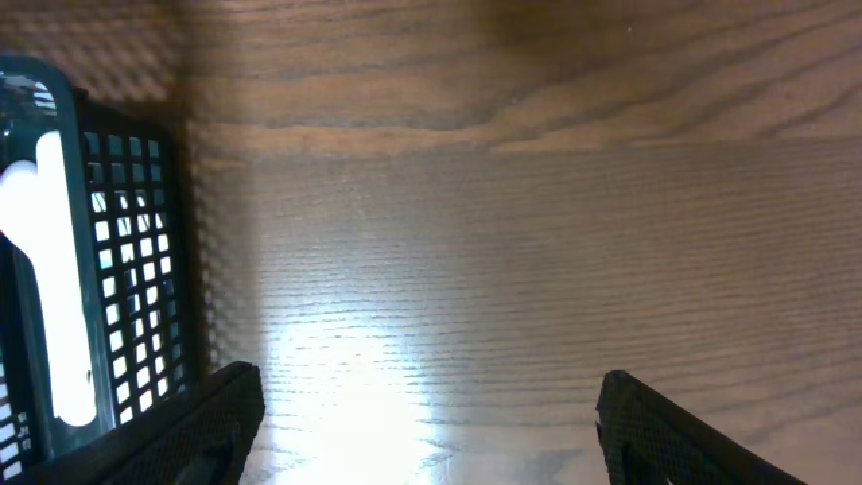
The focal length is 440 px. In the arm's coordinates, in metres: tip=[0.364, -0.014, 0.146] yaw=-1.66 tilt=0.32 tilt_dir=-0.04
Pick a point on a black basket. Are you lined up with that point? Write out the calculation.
Black basket: pixel (117, 152)
Where the gripper would land: (433, 271)
Gap right in the picture ≈ -0.140 m
Gap up in the picture ≈ 0.062 m
Picture right, in the arm's axes = (cos(yaw), sin(yaw)) = (cos(-1.66), sin(-1.66)) = (-0.089, -0.996)
Picture up, in the arm's axes = (-sin(yaw), cos(yaw)) = (0.996, -0.089)
Move = gap right × picture right + gap up × picture up = -0.140 × (-0.089, -0.996) + 0.062 × (0.996, -0.089) = (0.074, 0.134) m
Goal = tip + move = (0.364, -0.014) + (0.074, 0.134) = (0.438, 0.120) m
Distance to move = √(0.074² + 0.134²) = 0.153 m
Lined up (within 0.02 m)? 0.153 ≥ 0.02, so no
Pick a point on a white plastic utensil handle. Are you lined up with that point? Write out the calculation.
White plastic utensil handle: pixel (34, 194)
Where the gripper would land: (433, 271)
Gap right in the picture ≈ -0.221 m
Gap up in the picture ≈ 0.043 m
Picture right, in the arm's axes = (cos(yaw), sin(yaw)) = (cos(-1.66), sin(-1.66)) = (-0.089, -0.996)
Picture up, in the arm's axes = (-sin(yaw), cos(yaw)) = (0.996, -0.089)
Move = gap right × picture right + gap up × picture up = -0.221 × (-0.089, -0.996) + 0.043 × (0.996, -0.089) = (0.062, 0.216) m
Goal = tip + move = (0.364, -0.014) + (0.062, 0.216) = (0.426, 0.202) m
Distance to move = √(0.062² + 0.216²) = 0.225 m
Lined up (within 0.02 m)? 0.225 ≥ 0.02, so no
